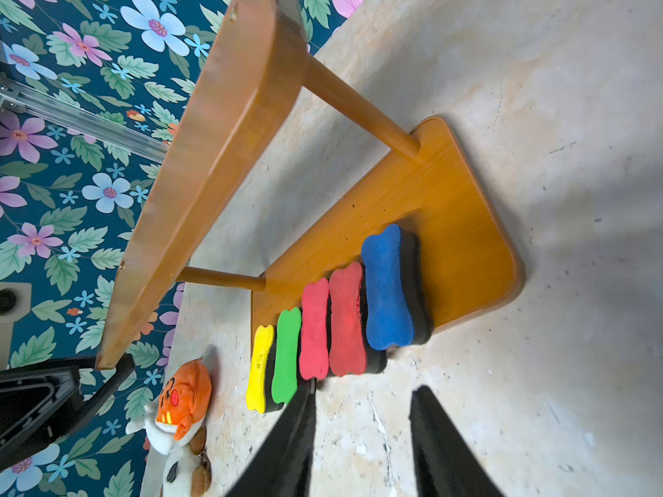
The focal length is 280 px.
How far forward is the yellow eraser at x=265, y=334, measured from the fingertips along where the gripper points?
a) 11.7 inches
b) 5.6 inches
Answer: b
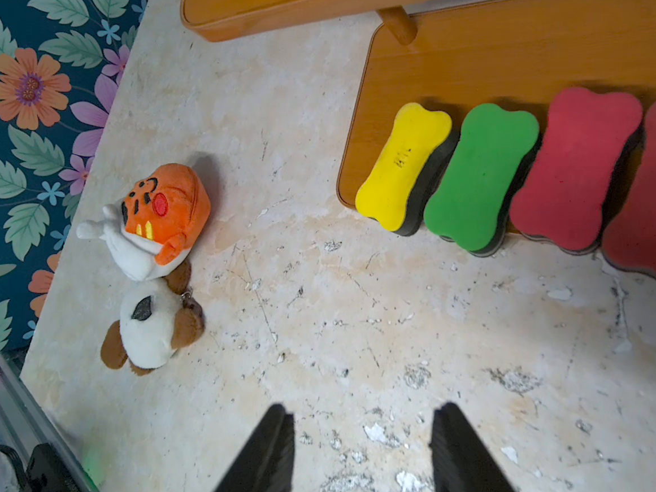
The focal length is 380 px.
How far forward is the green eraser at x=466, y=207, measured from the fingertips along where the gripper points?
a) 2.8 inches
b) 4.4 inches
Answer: b
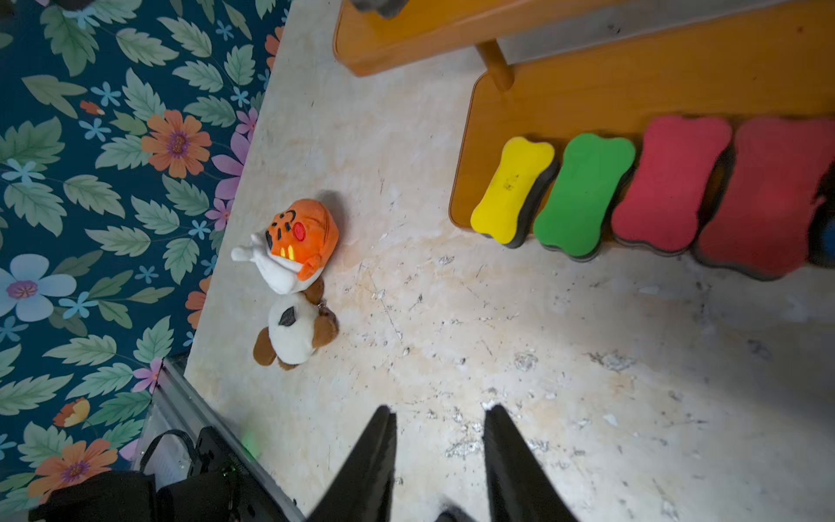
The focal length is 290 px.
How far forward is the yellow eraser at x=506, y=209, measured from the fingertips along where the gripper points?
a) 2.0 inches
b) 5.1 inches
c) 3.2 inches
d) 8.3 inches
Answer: b
